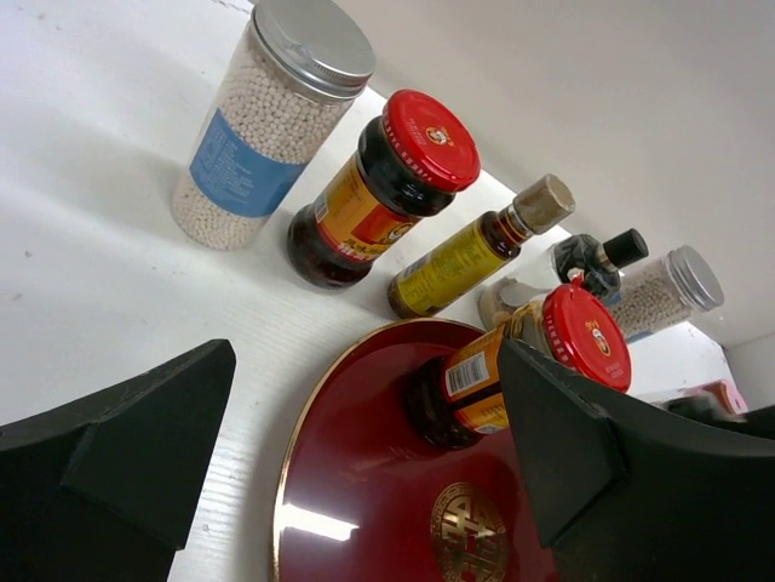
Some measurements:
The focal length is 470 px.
Moving straight along its axis, the tool tip reaches the level of the slim yellow-labelled bottle located at column 488, row 243 after 138 mm.
Relative to the jaws, the side-to-side position of the gold emblem located at column 469, row 538 is 65 mm right.
The approach depth from the fingertips to the red-lidded jar located at column 415, row 158 is about 126 mm.
The side-to-side move that centers the gripper on the slim yellow-labelled bottle located at column 488, row 243 is 76 mm right.
The off-center distance of the red-lidded jar located at column 415, row 158 from the gripper centerline is 24 mm right.
